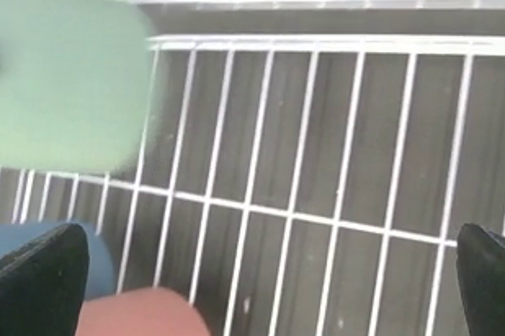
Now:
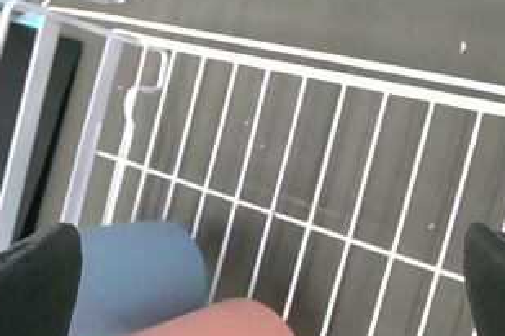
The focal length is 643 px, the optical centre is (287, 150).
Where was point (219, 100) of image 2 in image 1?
hidden
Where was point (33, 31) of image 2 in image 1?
out of view
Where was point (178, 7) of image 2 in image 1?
hidden
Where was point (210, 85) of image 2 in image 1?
hidden
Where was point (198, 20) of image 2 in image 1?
hidden
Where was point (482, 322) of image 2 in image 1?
on the gripper
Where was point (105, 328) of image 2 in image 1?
out of view
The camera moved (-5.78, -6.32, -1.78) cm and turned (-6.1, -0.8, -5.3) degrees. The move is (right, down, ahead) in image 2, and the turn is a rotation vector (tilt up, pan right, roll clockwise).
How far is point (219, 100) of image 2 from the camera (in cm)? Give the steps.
In image 1: hidden, so can't triangulate
Depth ≈ 46.1 cm
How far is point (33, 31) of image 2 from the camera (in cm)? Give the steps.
In image 1: out of view, so can't triangulate
Depth ≈ 57.2 cm
